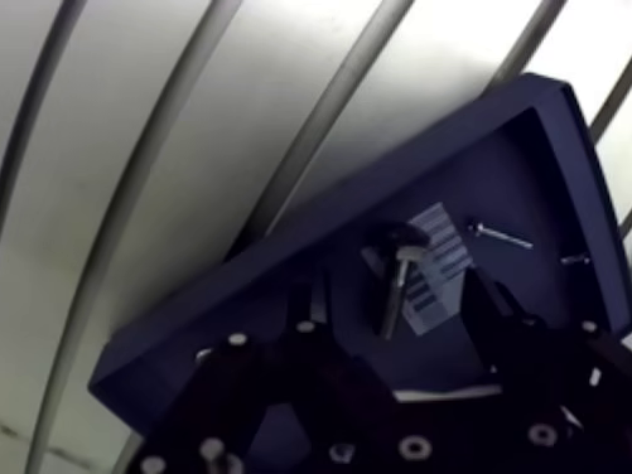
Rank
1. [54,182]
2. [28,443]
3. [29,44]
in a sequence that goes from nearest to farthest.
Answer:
[29,44] < [54,182] < [28,443]

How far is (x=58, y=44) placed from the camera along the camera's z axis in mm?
150

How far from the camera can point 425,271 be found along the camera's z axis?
0.189 metres

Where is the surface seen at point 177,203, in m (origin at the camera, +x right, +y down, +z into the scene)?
(-0.051, -0.012, 0.175)

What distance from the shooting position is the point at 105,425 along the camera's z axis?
21.9cm

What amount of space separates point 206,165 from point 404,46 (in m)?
0.082

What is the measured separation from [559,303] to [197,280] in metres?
0.161

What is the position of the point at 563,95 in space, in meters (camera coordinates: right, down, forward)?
(0.082, -0.047, 0.141)

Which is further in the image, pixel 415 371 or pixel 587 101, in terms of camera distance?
pixel 415 371

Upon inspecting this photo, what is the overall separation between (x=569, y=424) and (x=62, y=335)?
0.208 meters

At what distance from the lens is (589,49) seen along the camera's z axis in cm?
16.2

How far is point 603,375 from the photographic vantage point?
11.3 centimetres

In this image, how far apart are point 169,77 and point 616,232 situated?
7.02 inches

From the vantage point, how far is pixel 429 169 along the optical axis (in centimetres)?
14.6

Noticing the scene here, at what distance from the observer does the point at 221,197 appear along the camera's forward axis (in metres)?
0.176

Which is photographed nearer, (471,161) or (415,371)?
(471,161)

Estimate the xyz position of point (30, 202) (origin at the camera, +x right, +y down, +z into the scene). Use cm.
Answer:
(-11.3, -1.4, 16.9)

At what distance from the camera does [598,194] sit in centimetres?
15.7

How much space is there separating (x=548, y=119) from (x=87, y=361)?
0.704ft

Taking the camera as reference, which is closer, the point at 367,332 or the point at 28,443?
the point at 367,332

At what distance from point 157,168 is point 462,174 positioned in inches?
4.41

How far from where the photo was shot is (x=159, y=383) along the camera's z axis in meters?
0.199

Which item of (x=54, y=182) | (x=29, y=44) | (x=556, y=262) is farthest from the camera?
(x=556, y=262)
